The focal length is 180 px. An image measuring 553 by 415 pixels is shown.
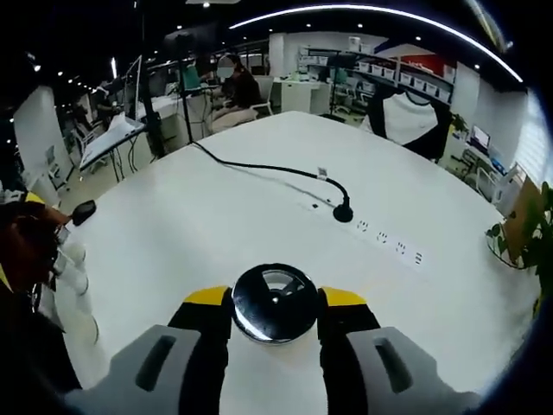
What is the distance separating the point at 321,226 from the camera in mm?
301

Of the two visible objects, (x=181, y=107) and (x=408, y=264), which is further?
(x=181, y=107)

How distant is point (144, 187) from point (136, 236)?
0.18 m

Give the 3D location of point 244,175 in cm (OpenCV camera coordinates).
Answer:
(-7.0, -7.1, 41.3)

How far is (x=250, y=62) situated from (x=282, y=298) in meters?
6.43

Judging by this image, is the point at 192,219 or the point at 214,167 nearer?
the point at 192,219

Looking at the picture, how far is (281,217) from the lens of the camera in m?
0.32

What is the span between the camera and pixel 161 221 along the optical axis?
304 mm

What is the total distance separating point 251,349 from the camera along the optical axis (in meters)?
0.16

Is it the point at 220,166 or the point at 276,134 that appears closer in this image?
the point at 220,166

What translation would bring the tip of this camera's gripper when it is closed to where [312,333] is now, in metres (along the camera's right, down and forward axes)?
(0.034, 0.095, 0.048)

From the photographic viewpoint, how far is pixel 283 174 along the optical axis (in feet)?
1.37

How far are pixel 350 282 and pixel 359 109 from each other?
4435 millimetres

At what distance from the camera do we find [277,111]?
10.603ft

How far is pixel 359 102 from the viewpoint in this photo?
337.3 centimetres

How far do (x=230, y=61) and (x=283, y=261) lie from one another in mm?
1896

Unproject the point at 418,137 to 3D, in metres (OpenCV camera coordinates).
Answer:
(0.657, -0.318, 0.589)

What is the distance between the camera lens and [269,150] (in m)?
0.51

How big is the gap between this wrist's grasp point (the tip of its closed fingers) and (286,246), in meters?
0.14

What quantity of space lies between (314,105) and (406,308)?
12.492 ft

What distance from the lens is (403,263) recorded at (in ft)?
0.78

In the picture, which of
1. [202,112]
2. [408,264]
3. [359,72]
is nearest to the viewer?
[408,264]

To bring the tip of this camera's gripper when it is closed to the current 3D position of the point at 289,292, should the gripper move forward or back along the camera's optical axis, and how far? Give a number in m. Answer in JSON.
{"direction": "back", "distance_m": 0.023}

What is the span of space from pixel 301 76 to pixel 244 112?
2673mm

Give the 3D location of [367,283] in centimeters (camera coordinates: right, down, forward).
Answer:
(13.4, 11.0, 22.0)

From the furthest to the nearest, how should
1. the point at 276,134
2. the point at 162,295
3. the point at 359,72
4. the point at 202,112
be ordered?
the point at 359,72, the point at 202,112, the point at 276,134, the point at 162,295

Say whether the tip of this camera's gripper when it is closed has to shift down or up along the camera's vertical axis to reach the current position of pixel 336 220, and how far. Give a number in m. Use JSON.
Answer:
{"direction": "up", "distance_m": 0.030}
